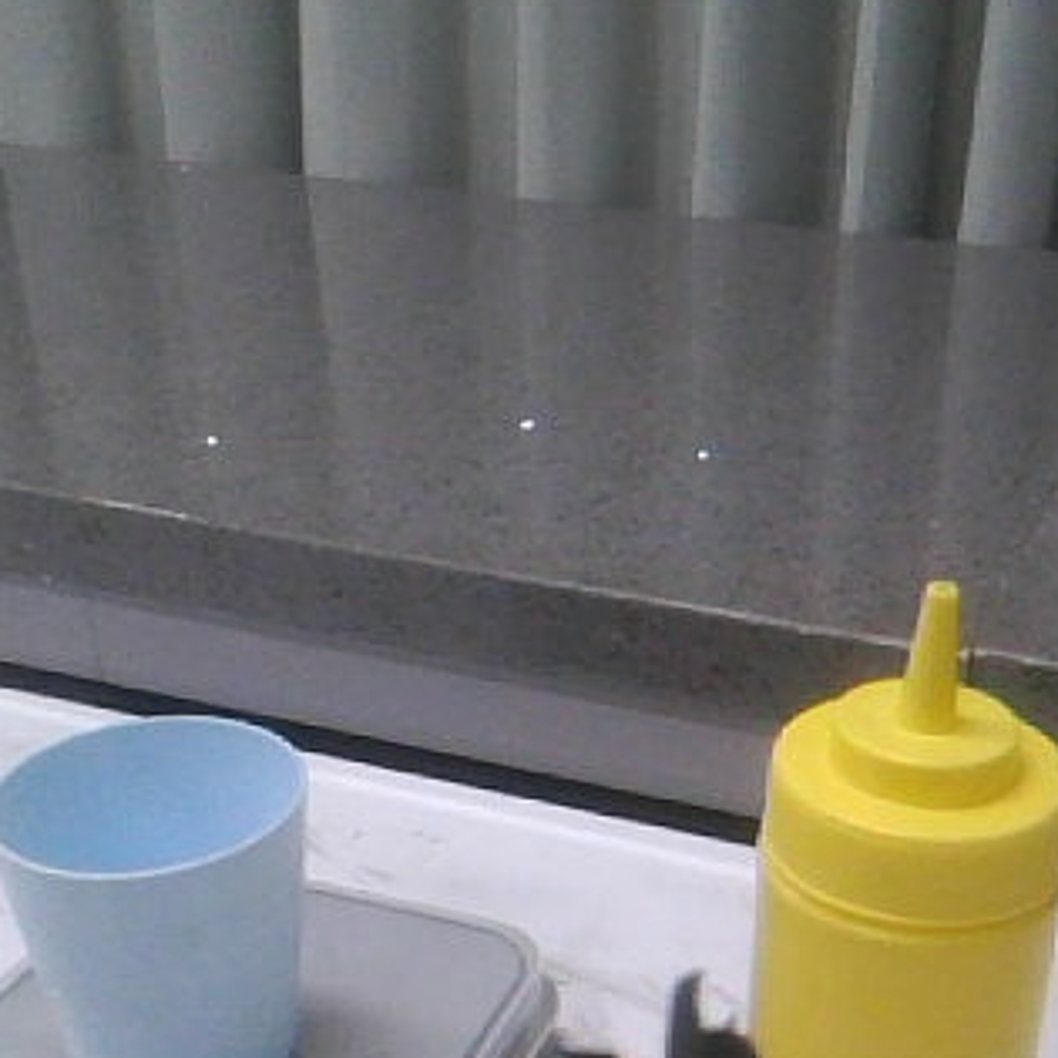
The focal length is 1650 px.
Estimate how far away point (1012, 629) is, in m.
0.557
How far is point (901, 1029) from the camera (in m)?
0.316
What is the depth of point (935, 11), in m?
1.072
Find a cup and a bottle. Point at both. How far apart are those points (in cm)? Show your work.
Cup: pixel (142, 834), depth ≈ 42.5 cm
Bottle: pixel (918, 827), depth ≈ 30.9 cm
Difference in the image plane ≈ 17.9 cm
Depth difference = 42.5 - 30.9 = 11.6 cm
Distance = √(difference in the image plane² + depth difference²) = √(17.9² + 11.6²) = 21.3 cm
